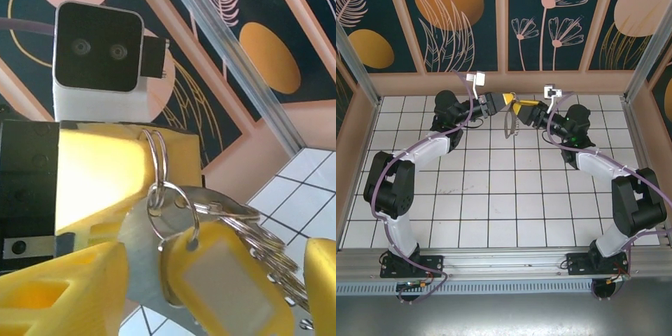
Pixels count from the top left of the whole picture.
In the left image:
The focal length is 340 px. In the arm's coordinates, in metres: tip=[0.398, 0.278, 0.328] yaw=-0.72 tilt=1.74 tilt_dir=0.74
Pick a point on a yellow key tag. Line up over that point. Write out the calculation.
Yellow key tag: at (221, 275)
Spot straight below the gripper: (215, 258)
Offset right in the picture ≈ 0.000 m
Offset up in the picture ≈ -0.003 m
Picture right, in the arm's axes = (cos(yaw), sin(yaw)) = (cos(-0.72), sin(-0.72)) = (0.752, -0.659)
Picture up, in the arm's axes = (-sin(yaw), cos(yaw)) = (0.659, 0.752)
Move = offset right × picture right + offset up × picture up = 0.000 × (0.752, -0.659) + (-0.003) × (0.659, 0.752) = (-0.002, -0.002) m
Goal = tip + move = (0.398, 0.278) + (-0.002, -0.002) = (0.396, 0.276) m
Length of the move = √((-0.002)² + (-0.002)²) = 0.003 m
Lined up before the move (within 0.02 m)? 0.003 < 0.02, so yes
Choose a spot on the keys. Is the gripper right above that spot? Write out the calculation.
Keys: at (256, 233)
Spot straight below the gripper: (215, 258)
Offset right in the picture ≈ 0.012 m
Offset up in the picture ≈ 0.006 m
Picture right, in the arm's axes = (cos(yaw), sin(yaw)) = (cos(-0.72), sin(-0.72)) = (0.752, -0.659)
Picture up, in the arm's axes = (-sin(yaw), cos(yaw)) = (0.659, 0.752)
Move = offset right × picture right + offset up × picture up = 0.012 × (0.752, -0.659) + 0.006 × (0.659, 0.752) = (0.013, -0.003) m
Goal = tip + move = (0.398, 0.278) + (0.013, -0.003) = (0.411, 0.275) m
Length of the move = √(0.013² + (-0.003)²) = 0.013 m
Lined up (within 0.02 m)? 0.013 < 0.02, so yes
